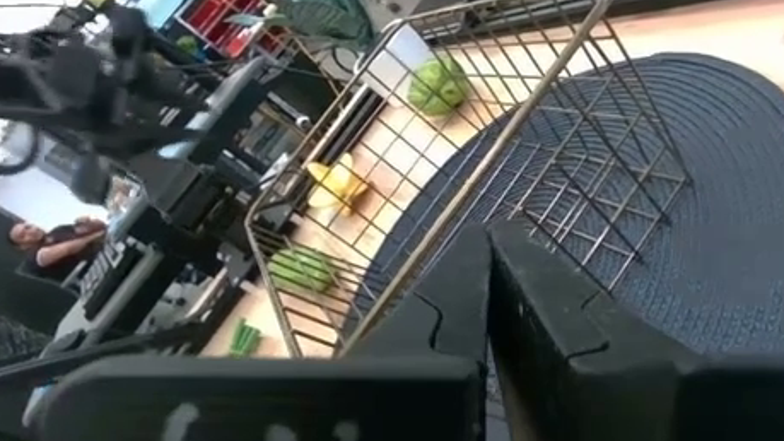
Straight-line range from the fingertips to the basket seen at (479, 173): 108 millimeters.
